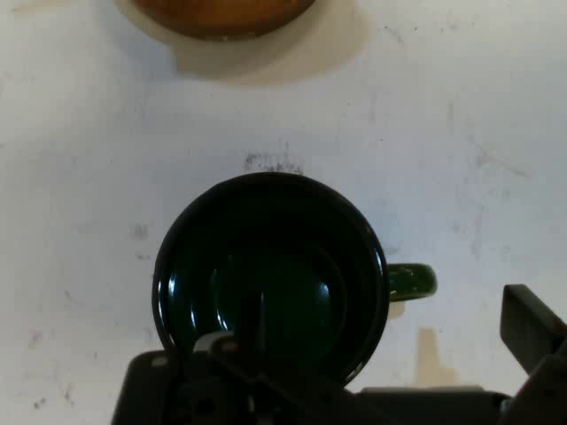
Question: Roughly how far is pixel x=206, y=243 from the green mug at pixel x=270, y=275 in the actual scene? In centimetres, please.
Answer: 3.4

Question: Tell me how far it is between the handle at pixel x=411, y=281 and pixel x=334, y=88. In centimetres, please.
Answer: 12.0

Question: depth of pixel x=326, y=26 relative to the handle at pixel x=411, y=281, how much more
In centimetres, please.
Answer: 7.0

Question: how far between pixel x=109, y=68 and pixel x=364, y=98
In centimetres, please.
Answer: 14.7

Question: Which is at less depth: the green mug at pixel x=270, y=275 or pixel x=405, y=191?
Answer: green mug at pixel x=270, y=275

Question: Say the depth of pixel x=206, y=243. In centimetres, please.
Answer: 22.5

